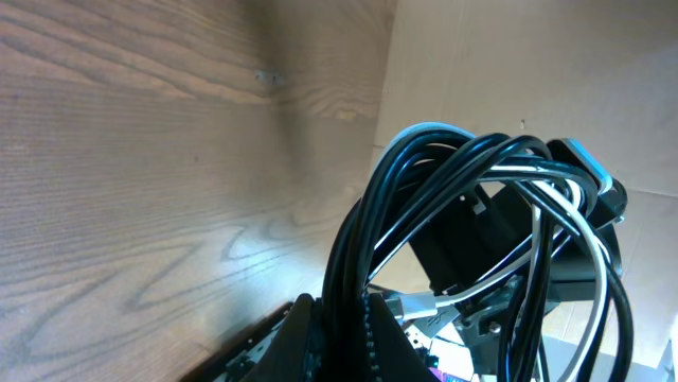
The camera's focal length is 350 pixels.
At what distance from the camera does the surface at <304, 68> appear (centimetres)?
57.2
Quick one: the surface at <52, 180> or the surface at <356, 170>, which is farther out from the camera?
surface at <356, 170>
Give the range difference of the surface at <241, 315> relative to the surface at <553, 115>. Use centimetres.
-24.5
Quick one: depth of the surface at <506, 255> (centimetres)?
22.5
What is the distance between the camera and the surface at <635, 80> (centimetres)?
74.5
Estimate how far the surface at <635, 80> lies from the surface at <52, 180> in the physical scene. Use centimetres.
102.1
